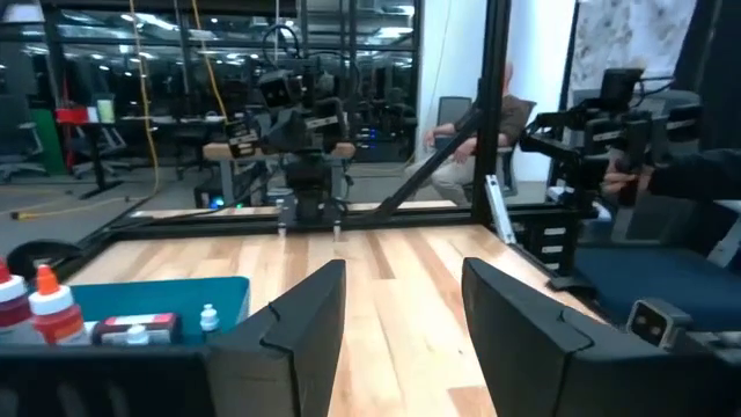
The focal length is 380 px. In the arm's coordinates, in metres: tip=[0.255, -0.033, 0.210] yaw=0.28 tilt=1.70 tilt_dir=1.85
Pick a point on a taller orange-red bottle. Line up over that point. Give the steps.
Taller orange-red bottle: at (58, 313)
Where the gripper would land: below the picture
Error right in the picture ≈ -0.283 m
Error up in the picture ≈ 0.192 m
Picture right, in the arm's axes = (cos(yaw), sin(yaw)) = (cos(0.28), sin(0.28)) = (0.961, 0.276)
Picture up, in the arm's axes = (-sin(yaw), cos(yaw)) = (-0.276, 0.961)
Move = error right × picture right + error up × picture up = -0.283 × (0.961, 0.276) + 0.192 × (-0.276, 0.961) = (-0.325, 0.106) m
Goal = tip + move = (0.255, -0.033) + (-0.325, 0.106) = (-0.070, 0.073) m
Length of the move = √((-0.325)² + 0.106²) = 0.342 m
Lined up already (within 0.02 m)? 0.342 ≥ 0.02, so no
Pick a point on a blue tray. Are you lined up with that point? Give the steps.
Blue tray: at (176, 295)
Where the gripper would land: below the picture
Error right in the picture ≈ -0.228 m
Error up in the picture ≈ 0.278 m
Picture right, in the arm's axes = (cos(yaw), sin(yaw)) = (cos(0.28), sin(0.28)) = (0.961, 0.276)
Picture up, in the arm's axes = (-sin(yaw), cos(yaw)) = (-0.276, 0.961)
Move = error right × picture right + error up × picture up = -0.228 × (0.961, 0.276) + 0.278 × (-0.276, 0.961) = (-0.296, 0.204) m
Goal = tip + move = (0.255, -0.033) + (-0.296, 0.204) = (-0.041, 0.171) m
Length of the move = √((-0.296)² + 0.204²) = 0.359 m
Lined up (within 0.02 m)? 0.359 ≥ 0.02, so no
